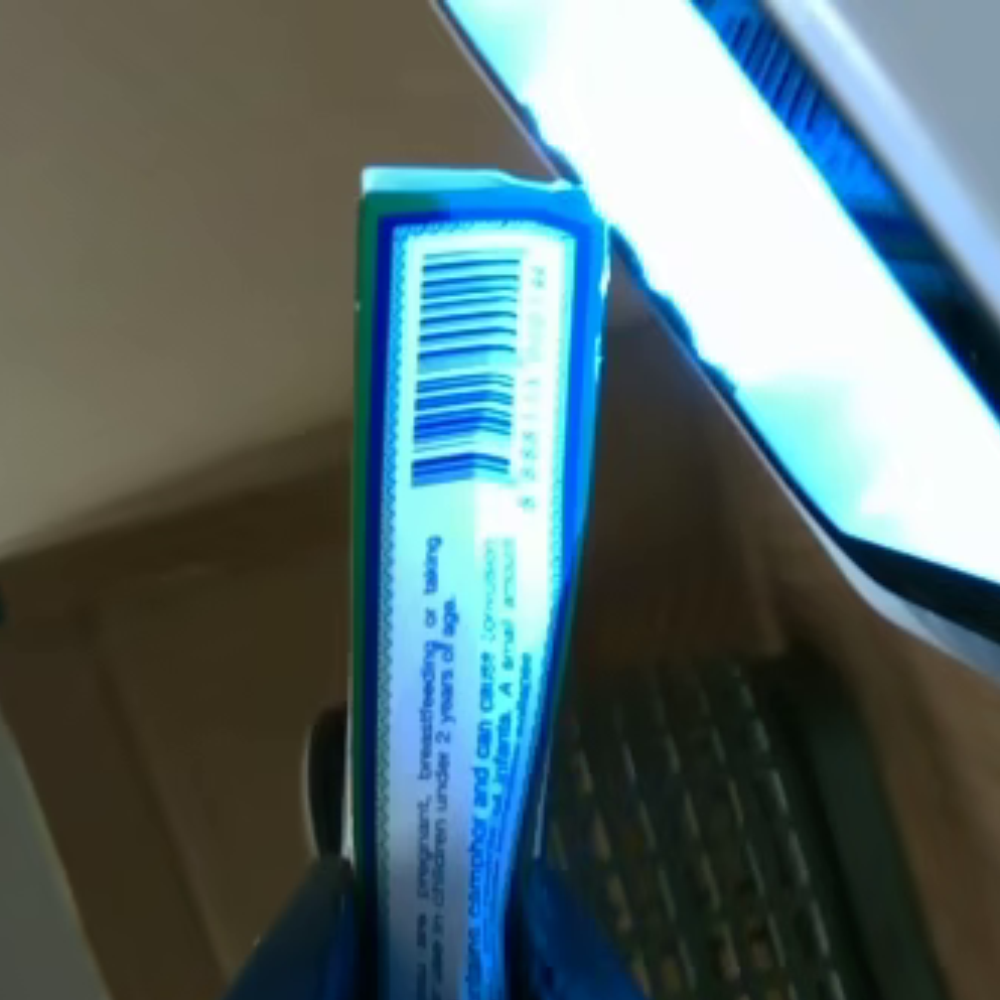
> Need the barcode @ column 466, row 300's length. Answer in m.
0.017 meters
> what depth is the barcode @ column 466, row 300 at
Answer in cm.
7.2 centimeters
